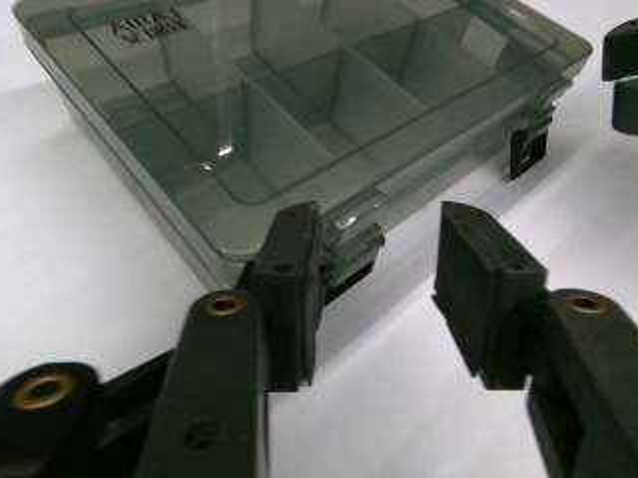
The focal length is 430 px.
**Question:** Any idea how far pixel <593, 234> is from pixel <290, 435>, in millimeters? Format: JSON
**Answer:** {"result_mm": 166}

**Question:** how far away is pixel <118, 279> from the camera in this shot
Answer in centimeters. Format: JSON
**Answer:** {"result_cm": 15.5}

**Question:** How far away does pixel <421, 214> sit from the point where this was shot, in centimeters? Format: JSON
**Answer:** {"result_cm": 18.9}

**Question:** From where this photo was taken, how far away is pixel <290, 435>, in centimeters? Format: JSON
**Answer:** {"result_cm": 13.3}

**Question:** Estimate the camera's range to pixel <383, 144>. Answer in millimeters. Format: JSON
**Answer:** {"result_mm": 137}

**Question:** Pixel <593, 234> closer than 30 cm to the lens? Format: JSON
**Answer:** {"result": true}

